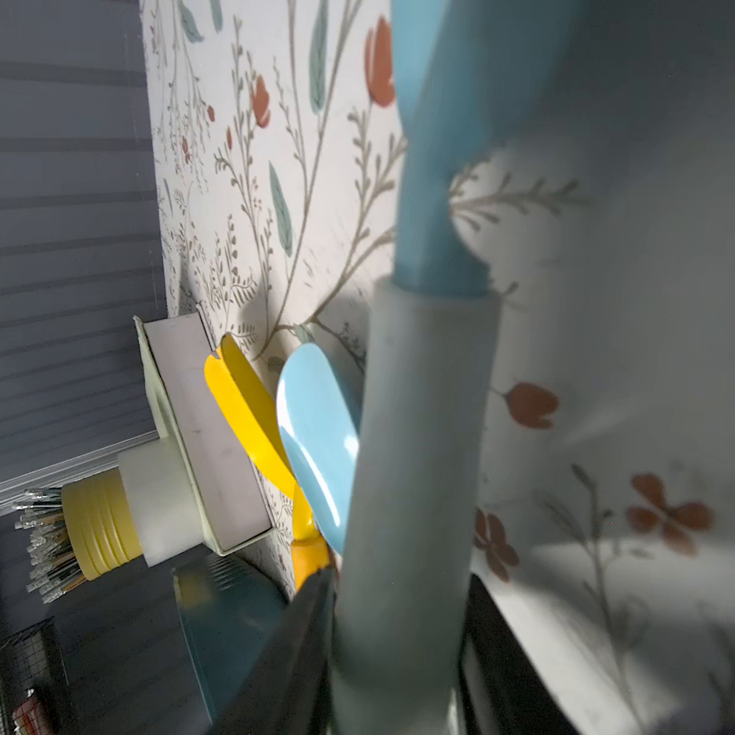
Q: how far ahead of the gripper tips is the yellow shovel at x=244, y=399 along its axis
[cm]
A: 8.6 cm
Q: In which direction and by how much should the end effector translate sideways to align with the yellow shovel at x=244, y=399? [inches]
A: left 2.6 in
